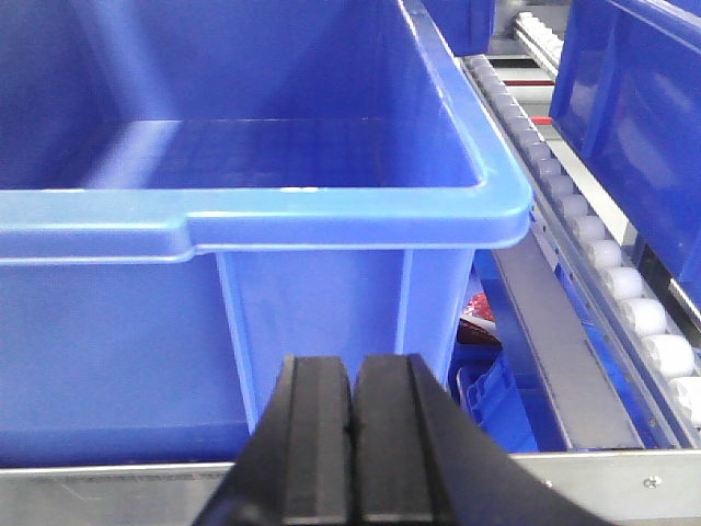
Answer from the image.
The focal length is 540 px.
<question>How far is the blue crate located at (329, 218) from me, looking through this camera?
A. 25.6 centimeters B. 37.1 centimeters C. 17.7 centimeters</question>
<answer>C. 17.7 centimeters</answer>
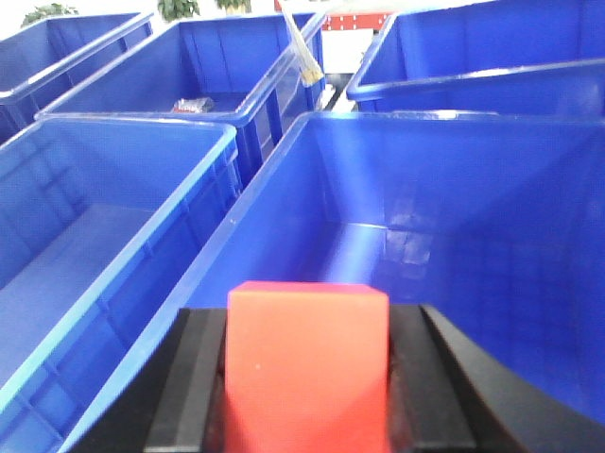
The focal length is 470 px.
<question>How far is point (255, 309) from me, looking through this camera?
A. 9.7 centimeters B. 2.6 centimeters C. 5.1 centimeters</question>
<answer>A. 9.7 centimeters</answer>
